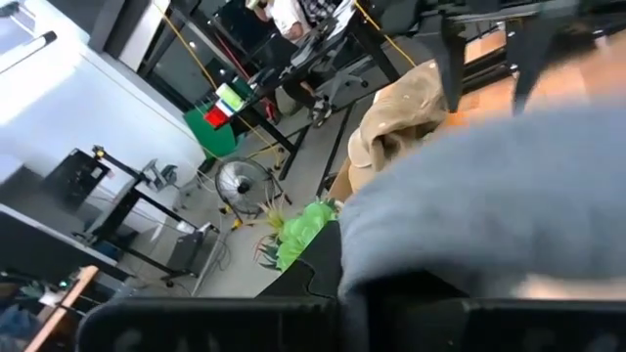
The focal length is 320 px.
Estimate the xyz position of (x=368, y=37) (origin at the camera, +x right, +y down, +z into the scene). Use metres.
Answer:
(0.366, -0.989, 2.203)

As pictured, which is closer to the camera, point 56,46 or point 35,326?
point 35,326

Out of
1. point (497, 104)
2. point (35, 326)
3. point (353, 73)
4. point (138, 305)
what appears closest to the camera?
point (138, 305)

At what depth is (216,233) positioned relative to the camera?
3.420 meters

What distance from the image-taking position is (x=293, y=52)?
241.4 centimetres

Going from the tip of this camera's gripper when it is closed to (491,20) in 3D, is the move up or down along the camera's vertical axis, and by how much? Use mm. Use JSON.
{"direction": "up", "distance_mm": 154}

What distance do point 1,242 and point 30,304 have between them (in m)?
0.555

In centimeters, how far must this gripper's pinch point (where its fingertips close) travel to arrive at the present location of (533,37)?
23.5

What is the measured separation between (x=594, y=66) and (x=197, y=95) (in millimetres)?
5209

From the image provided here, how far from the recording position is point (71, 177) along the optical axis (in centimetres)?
266.7

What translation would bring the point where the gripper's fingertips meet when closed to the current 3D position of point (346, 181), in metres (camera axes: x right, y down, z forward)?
(0.049, -0.015, 0.497)

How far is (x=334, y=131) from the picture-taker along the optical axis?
3067 millimetres

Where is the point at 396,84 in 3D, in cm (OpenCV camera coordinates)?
(13.2, -15.5, 51.7)

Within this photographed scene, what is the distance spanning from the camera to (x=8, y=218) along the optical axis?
254.4 cm

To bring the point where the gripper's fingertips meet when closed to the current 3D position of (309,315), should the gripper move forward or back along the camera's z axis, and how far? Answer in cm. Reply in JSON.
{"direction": "back", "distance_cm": 7.5}

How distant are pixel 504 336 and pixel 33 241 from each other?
11.640 ft

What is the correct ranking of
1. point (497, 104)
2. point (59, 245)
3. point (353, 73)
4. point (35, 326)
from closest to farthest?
point (497, 104)
point (35, 326)
point (59, 245)
point (353, 73)

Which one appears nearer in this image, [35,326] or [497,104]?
[497,104]

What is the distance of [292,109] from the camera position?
418.3cm

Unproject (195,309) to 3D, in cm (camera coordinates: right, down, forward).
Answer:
(-1.3, 1.4, 3.4)

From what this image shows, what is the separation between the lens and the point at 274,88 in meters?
2.395

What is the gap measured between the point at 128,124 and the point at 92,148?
200.4 centimetres

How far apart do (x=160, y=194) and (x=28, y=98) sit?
199.8cm

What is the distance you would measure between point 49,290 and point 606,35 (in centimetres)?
359.5

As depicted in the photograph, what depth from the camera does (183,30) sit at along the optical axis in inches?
167.37

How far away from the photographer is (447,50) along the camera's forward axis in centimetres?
28.6

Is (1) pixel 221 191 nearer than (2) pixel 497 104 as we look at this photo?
No
